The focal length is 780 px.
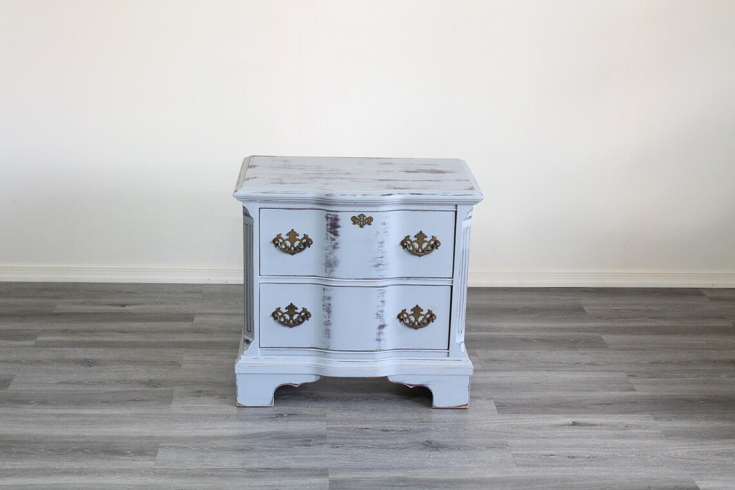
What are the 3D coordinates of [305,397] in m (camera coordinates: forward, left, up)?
(2.45, 0.19, -0.48)

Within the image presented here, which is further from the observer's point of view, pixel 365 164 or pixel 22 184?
pixel 22 184

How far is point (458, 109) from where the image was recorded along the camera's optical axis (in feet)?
10.4

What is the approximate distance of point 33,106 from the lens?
308cm

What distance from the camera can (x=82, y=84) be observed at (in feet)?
10.0

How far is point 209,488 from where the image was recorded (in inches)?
78.8

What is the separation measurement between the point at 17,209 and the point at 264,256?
4.86 ft

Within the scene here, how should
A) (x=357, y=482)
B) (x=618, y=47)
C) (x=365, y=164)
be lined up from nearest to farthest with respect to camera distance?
(x=357, y=482)
(x=365, y=164)
(x=618, y=47)

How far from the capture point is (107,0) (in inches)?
117

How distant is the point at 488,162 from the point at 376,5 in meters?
0.77

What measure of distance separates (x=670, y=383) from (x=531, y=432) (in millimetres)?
604

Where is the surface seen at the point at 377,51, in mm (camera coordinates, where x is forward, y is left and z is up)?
(3074, -39, 759)

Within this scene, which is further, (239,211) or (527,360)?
(239,211)

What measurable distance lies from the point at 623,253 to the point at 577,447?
1.38 meters

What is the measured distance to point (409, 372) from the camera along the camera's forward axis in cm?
236

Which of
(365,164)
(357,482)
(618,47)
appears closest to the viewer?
(357,482)

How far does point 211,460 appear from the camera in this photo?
6.93 ft

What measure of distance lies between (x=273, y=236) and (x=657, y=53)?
6.05 feet

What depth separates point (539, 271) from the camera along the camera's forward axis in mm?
3373

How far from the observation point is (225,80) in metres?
3.08

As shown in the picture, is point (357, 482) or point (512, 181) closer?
point (357, 482)

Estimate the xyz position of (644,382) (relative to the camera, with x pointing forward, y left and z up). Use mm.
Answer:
(2590, -914, -452)

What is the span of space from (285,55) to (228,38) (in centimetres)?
23
